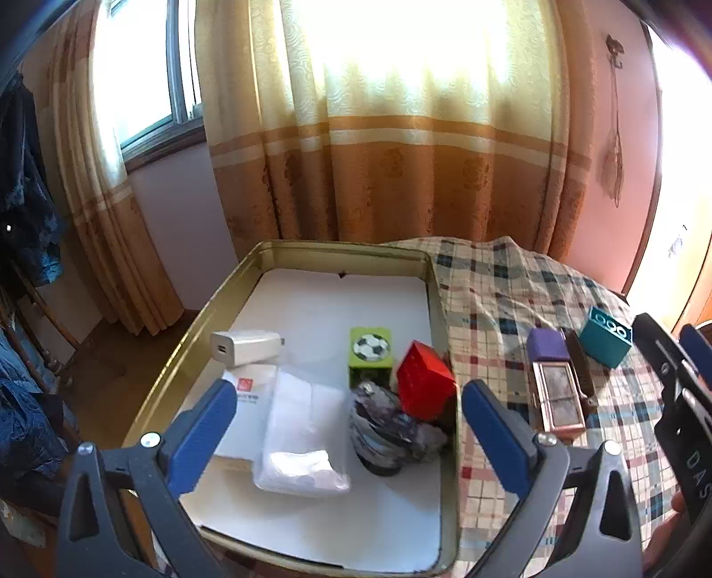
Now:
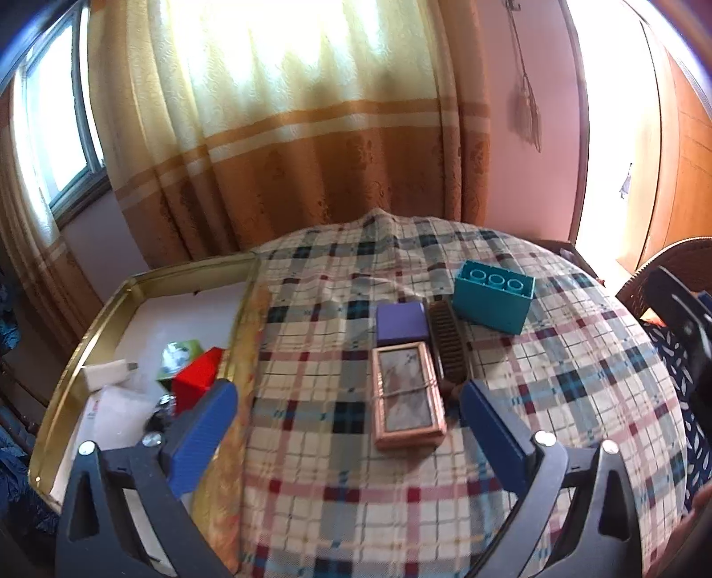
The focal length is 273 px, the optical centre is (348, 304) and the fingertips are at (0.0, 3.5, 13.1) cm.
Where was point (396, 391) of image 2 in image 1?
[557, 397]
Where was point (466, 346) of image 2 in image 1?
[589, 371]
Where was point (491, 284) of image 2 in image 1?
[609, 328]
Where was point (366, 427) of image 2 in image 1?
[531, 423]
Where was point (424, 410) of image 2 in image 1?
[574, 413]
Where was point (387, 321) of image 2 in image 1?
[542, 342]
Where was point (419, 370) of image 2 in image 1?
[568, 383]
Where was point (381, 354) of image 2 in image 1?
[543, 367]
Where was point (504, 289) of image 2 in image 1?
[616, 334]
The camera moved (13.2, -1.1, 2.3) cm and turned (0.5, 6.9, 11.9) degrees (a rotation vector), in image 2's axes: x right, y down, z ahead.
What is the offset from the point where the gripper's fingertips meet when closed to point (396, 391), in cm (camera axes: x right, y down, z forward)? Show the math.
In image 1: (557, 397)
Lens distortion: too large to triangulate
Depth by eye ≈ 16.0 cm
Right of the camera ≈ 3.0 cm
Down from the camera ≈ 5.4 cm
From the fingertips = (right, down, depth) - fingertips = (3.0, 5.4, 16.0) - (0.0, 3.5, 13.1) = (3.0, 1.9, 2.9) cm
Between the fingers? no
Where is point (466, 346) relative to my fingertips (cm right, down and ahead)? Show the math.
In image 1: (589, 371)
Lens distortion: too large to triangulate
Depth by eye ≈ 17.9 cm
Right of the camera ≈ 8.3 cm
Down from the camera ≈ 3.0 cm
From the fingertips = (right, down, depth) - fingertips = (8.3, 3.0, 17.9) - (0.0, 3.5, 13.1) = (8.3, -0.5, 4.8) cm
Between the fingers? no
